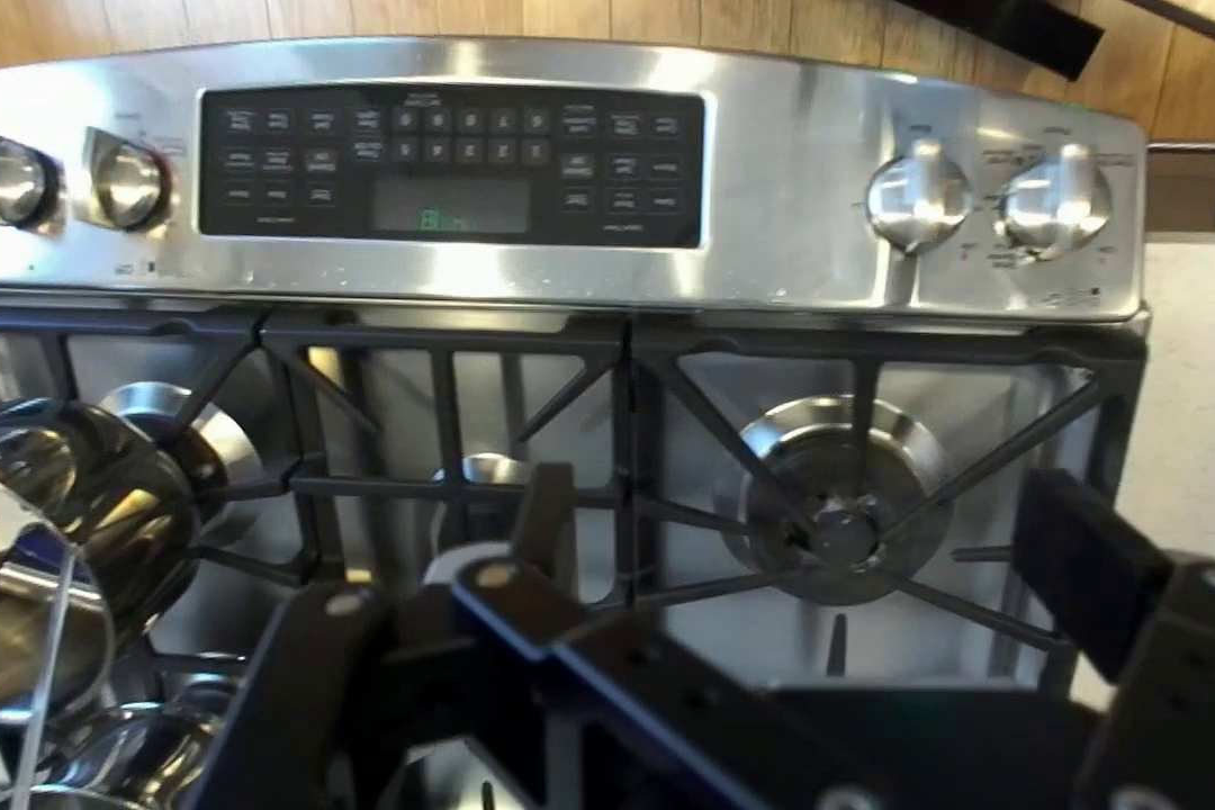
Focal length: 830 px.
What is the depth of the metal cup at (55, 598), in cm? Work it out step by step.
Physical size ≈ 17.6 cm
Edges: (55, 401), (55, 710)
Size in the image = 710 − 401 = 309 px
Depth = focal length × physical size ÷ size in the image = 830 × 17.6 ÷ 309 = 47.3 cm
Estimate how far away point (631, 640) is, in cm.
9.4
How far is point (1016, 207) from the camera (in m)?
0.42
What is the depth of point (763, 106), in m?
0.44
